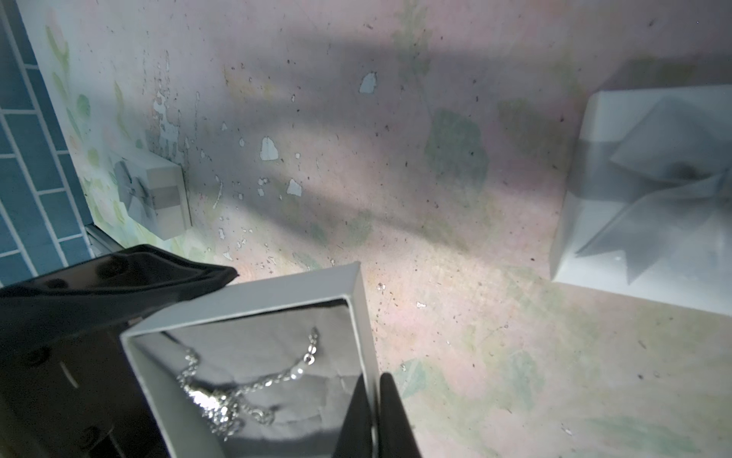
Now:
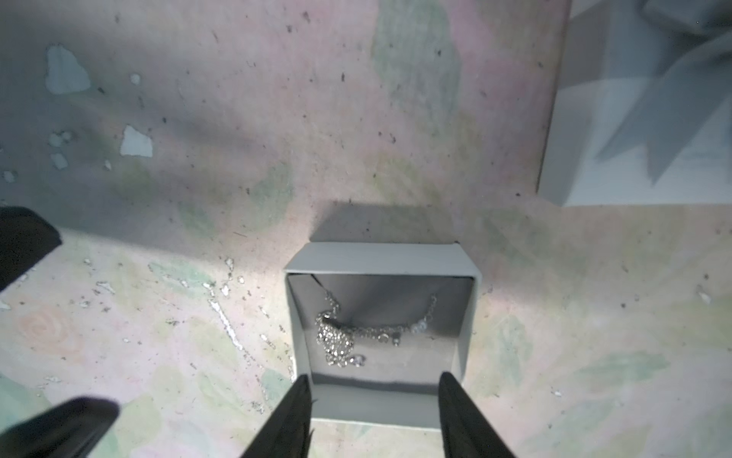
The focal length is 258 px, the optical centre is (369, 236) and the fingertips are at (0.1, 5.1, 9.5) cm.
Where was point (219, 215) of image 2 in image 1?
[330, 233]
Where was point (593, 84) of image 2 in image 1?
[576, 199]
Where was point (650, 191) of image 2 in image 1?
[629, 287]
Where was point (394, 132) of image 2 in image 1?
[437, 201]
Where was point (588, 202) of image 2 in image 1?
[573, 282]
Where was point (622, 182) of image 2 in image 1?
[604, 275]
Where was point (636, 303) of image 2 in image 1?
[656, 379]
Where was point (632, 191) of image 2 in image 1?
[613, 284]
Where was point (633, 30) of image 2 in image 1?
[607, 170]
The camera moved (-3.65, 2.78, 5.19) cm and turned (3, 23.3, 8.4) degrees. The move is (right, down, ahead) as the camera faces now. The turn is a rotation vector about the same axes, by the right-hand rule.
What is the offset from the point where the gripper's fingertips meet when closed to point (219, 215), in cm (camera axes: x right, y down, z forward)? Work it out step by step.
Same point in image 1: (330, 233)
Lens distortion: small
With the camera's turn undone = (330, 233) rotated by (-3, -23.3, -8.4) degrees = (210, 263)
Parallax in y = 263 - 215 = 48 px
Pixels from centre = 263 - 236 = 27 px
Depth = (focal length * move down - pixels from centre * move ahead) / parallax = (258 * 2.78 - 27 * 5.19) / 48 = (717.24 - 140.13) / 48 = 577.11 / 48 = 12.0 cm
Right of the camera = (x - centre x) * depth / focal length = (219 - 369) * 12.0 / 258 = -7.0 cm
Down from the camera = (y - centre y) * depth / focal length = (215 - 236) * 12.0 / 258 = -1.0 cm
From the fingertips = (right, down, depth) - fingertips = (-7.0, -1.0, 12.0) - (0.1, 5.1, 9.5) = (-7.1, -6.1, 2.5) cm
Is that point where the fingertips would close? no
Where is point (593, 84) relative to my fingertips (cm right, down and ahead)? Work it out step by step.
Same point in image 1: (576, 199)
Lens distortion: small
With the camera's turn undone = (576, 199) rotated by (-3, -23.3, -8.4) degrees = (435, 201)
Parallax in x = 435 - 593 = -158 px
Pixels from centre = 435 - 369 = 66 px
Depth = (focal length * move right - pixels from centre * move ahead) / parallax = (258 * (-3.65) - 66 * 5.19) / (-158) = (-941.7 - 342.54) / (-158) = -1284.24 / (-158) = 8.1 cm
Right of the camera ≈ 7.1 cm
Down from the camera ≈ -4.5 cm
From the fingertips = (right, down, depth) - fingertips = (7.1, -4.5, 8.1) - (0.1, 5.1, 9.5) = (7.0, -9.6, -1.4) cm
Is that point where the fingertips would close? no
